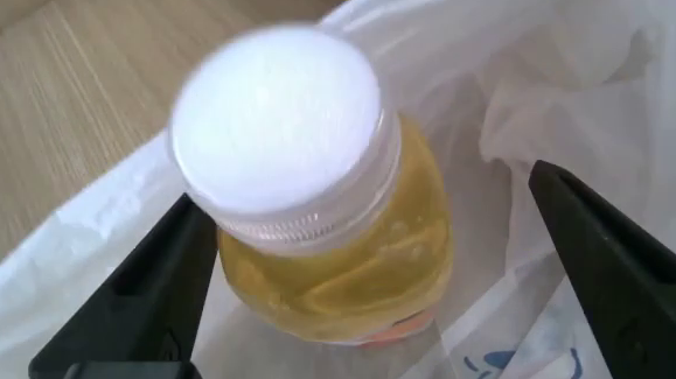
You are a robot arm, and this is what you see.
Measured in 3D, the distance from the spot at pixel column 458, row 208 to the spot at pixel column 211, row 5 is 11.2 inches.
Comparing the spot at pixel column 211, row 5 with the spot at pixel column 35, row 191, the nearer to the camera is the spot at pixel column 35, row 191.
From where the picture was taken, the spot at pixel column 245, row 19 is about 12.7 inches away.
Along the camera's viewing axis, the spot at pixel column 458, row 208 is 8.0 inches out.
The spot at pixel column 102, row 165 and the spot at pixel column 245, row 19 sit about 6.4 inches from each other.
